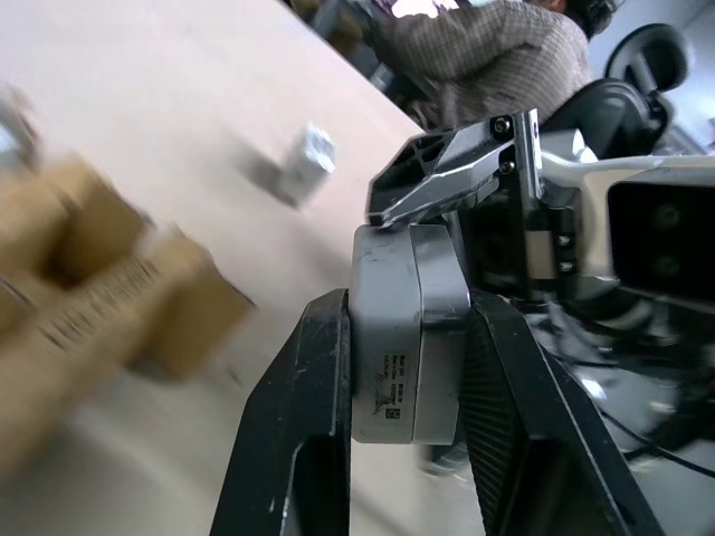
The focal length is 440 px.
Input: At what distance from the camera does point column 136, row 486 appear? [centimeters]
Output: 13.1 cm
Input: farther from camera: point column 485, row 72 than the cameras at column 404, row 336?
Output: yes
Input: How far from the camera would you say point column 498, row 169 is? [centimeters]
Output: 14.8 cm
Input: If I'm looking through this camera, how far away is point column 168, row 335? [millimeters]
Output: 162 mm
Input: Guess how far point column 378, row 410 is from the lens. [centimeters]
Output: 8.9 cm
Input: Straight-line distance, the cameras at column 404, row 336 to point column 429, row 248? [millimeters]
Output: 26 mm
